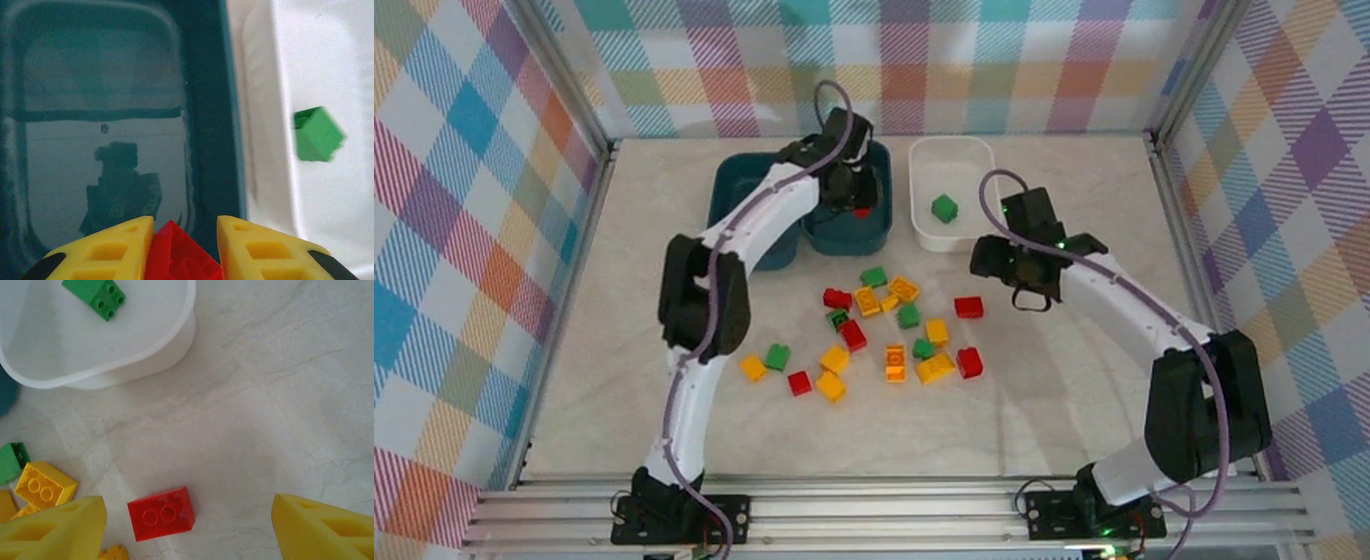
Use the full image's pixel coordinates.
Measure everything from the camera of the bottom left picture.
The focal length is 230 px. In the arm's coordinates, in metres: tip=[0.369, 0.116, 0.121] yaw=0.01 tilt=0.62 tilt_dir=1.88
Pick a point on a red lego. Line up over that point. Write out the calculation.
Red lego: pixel (161, 513)
Where the gripper would land: (213, 476)
Error right in the image ≈ -0.040 m
Error up in the image ≈ -0.027 m
Image right, in the arm's axes = (cos(yaw), sin(yaw)) = (cos(0.01), sin(0.01)) = (1.000, 0.010)
Image up, in the arm's axes = (-sin(yaw), cos(yaw)) = (-0.010, 1.000)
Move = error right * image right + error up * image up = -0.040 * (1.000, 0.010) + (-0.027) * (-0.010, 1.000) = (-0.040, -0.027) m
Goal = tip + move = (0.369, 0.116) + (-0.040, -0.027) = (0.329, 0.089) m
Distance to move = sqrt((-0.040)^2 + (-0.027)^2) = 0.048 m
Lined up already (within 0.02 m)? 0.048 >= 0.02, so no
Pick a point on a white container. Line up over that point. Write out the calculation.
White container: pixel (175, 335)
Where the gripper would land: (213, 476)
Error right in the image ≈ -0.015 m
Error up in the image ≈ 0.097 m
Image right, in the arm's axes = (cos(yaw), sin(yaw)) = (cos(0.01), sin(0.01)) = (1.000, 0.010)
Image up, in the arm's axes = (-sin(yaw), cos(yaw)) = (-0.010, 1.000)
Move = error right * image right + error up * image up = -0.015 * (1.000, 0.010) + 0.097 * (-0.010, 1.000) = (-0.016, 0.097) m
Goal = tip + move = (0.369, 0.116) + (-0.016, 0.097) = (0.353, 0.213) m
Distance to move = sqrt((-0.016)^2 + 0.097^2) = 0.098 m
Lined up already (within 0.02 m)? 0.098 >= 0.02, so no
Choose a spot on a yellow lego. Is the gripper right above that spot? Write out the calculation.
Yellow lego: pixel (43, 485)
Where the gripper would land: (213, 476)
Error right in the image ≈ -0.155 m
Error up in the image ≈ -0.007 m
Image right, in the arm's axes = (cos(yaw), sin(yaw)) = (cos(0.01), sin(0.01)) = (1.000, 0.010)
Image up, in the arm's axes = (-sin(yaw), cos(yaw)) = (-0.010, 1.000)
Move = error right * image right + error up * image up = -0.155 * (1.000, 0.010) + (-0.007) * (-0.010, 1.000) = (-0.155, -0.009) m
Goal = tip + move = (0.369, 0.116) + (-0.155, -0.009) = (0.214, 0.107) m
Distance to move = sqrt((-0.155)^2 + (-0.009)^2) = 0.155 m
Lined up (within 0.02 m)? 0.155 >= 0.02, so no
